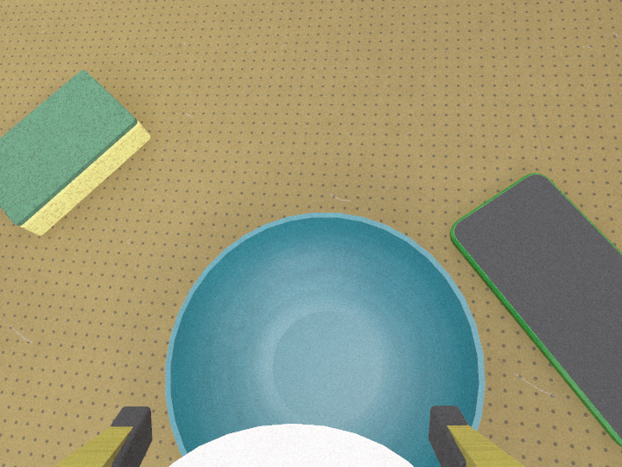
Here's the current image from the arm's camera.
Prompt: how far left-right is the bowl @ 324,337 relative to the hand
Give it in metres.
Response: right 0.019 m

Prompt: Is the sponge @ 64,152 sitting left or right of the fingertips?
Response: left

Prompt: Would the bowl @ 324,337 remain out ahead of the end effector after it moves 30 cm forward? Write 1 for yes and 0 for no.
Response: 0

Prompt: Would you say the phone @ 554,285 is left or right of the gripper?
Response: right

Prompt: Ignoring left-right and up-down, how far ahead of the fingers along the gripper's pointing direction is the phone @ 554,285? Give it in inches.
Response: about 5.3 in

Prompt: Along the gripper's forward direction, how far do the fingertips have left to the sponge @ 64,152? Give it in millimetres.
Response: about 224 mm

